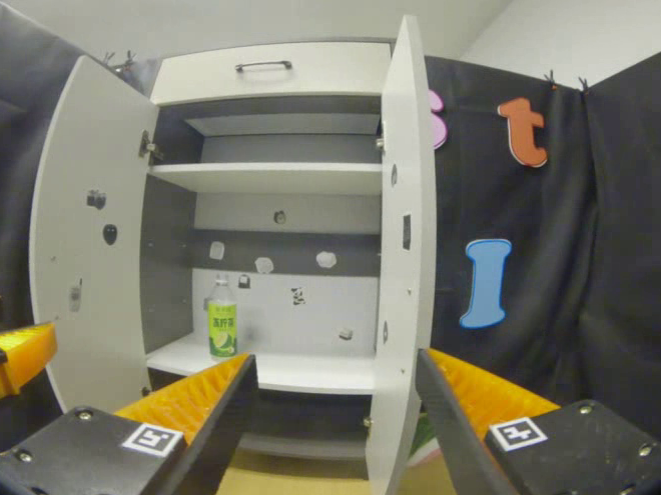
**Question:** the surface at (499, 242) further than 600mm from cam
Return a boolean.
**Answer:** True

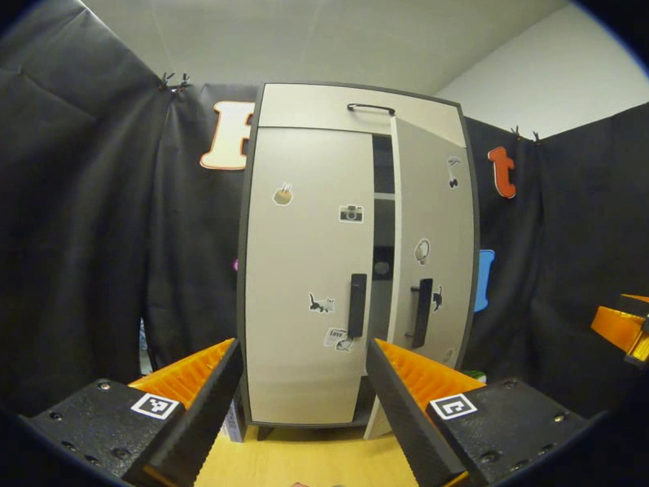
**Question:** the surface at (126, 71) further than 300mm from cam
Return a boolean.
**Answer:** True

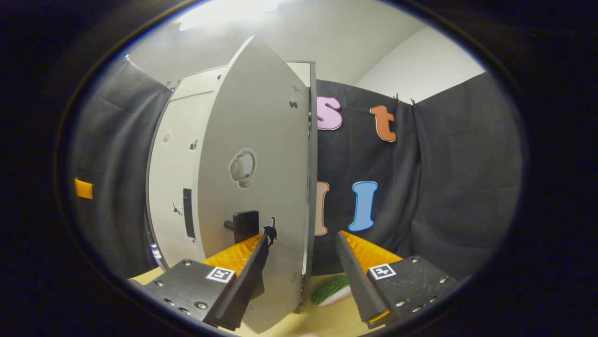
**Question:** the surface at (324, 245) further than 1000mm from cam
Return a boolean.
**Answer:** False

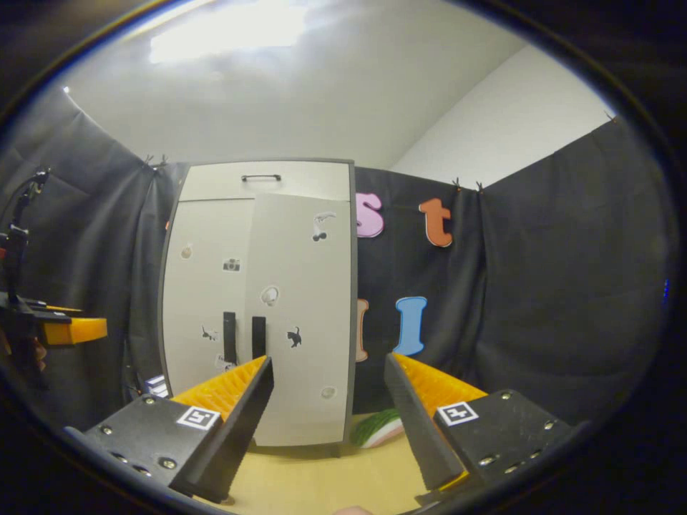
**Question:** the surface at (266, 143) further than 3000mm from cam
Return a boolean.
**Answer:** False

